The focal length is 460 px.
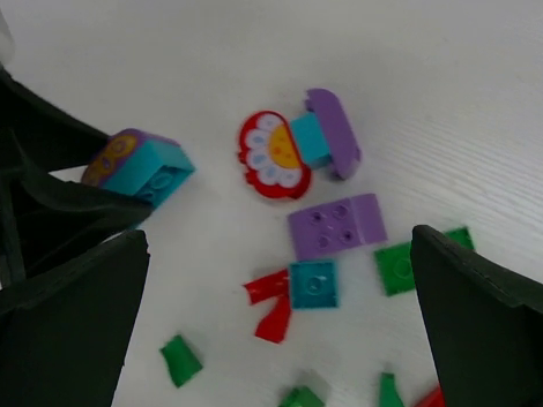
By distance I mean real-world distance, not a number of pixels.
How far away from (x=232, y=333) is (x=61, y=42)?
0.294m

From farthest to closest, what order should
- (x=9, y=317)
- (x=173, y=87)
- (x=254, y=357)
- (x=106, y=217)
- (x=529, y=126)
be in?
1. (x=173, y=87)
2. (x=254, y=357)
3. (x=529, y=126)
4. (x=106, y=217)
5. (x=9, y=317)

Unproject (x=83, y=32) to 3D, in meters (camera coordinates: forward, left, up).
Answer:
(0.401, 0.165, 0.151)

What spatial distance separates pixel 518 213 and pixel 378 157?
0.328 feet

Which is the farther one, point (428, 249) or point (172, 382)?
point (172, 382)

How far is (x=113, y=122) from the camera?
1.258 feet

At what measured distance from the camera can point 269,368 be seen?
1.081 ft

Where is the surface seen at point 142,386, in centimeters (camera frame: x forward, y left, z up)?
(35.4, 9.6, -13.8)

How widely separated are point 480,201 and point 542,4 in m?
0.147

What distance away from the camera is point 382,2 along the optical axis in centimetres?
33.1

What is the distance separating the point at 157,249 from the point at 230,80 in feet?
0.475

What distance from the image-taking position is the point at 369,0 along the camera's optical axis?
0.335 metres

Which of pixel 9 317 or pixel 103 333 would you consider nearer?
pixel 9 317

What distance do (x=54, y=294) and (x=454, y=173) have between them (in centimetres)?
27.4

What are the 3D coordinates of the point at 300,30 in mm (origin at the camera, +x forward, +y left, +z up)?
(347, -23, 135)

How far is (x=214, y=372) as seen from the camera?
34.0 centimetres

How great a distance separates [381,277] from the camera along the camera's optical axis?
11.95 inches

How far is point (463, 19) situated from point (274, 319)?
0.829ft

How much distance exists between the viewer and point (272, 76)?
0.350 metres

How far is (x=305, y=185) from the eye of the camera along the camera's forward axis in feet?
1.042

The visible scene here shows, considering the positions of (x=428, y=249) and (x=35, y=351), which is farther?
(x=428, y=249)

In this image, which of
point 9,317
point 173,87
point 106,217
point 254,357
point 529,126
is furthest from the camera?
point 173,87

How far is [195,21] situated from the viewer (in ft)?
1.221
